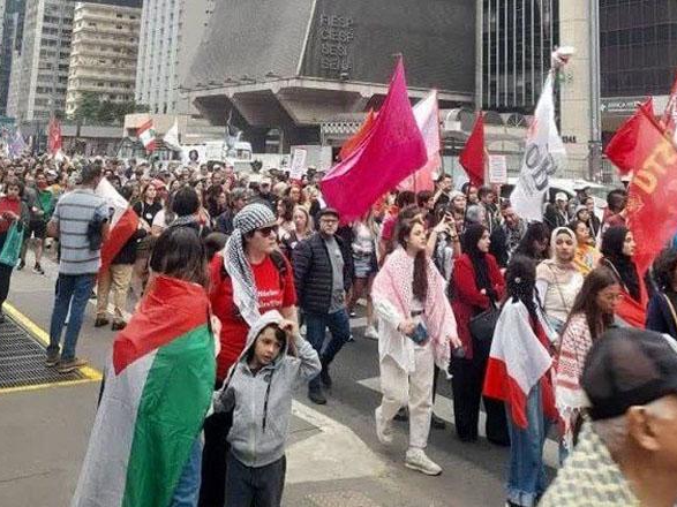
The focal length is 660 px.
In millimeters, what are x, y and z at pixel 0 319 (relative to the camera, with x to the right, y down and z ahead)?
(-3994, 784, 7926)

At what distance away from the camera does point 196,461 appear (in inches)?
119

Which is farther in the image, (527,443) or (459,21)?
(459,21)

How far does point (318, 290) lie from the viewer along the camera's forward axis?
6114 millimetres

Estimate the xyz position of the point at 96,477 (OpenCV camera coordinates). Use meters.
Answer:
(-0.98, 0.91, 2.70)

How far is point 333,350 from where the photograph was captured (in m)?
6.34

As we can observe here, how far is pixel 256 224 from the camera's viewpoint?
150 inches

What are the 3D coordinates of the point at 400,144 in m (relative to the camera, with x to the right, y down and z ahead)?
(0.65, -1.14, 6.94)

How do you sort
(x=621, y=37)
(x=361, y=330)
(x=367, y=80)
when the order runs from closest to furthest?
(x=361, y=330) → (x=621, y=37) → (x=367, y=80)

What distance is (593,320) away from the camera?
3724 millimetres

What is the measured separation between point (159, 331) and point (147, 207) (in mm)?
7144

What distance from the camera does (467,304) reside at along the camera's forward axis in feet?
17.9

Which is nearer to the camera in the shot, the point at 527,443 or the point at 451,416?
the point at 527,443

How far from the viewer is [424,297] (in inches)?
194

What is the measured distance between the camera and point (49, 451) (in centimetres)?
450

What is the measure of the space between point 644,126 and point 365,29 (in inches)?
2186

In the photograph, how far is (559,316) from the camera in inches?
189

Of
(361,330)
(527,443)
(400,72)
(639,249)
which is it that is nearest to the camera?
(527,443)

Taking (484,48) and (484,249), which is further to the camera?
(484,48)

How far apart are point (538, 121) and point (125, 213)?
5.26m

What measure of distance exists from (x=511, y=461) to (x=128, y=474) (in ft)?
7.82

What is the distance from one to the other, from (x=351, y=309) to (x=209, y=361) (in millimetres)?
6788

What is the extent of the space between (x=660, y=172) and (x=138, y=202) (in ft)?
23.1
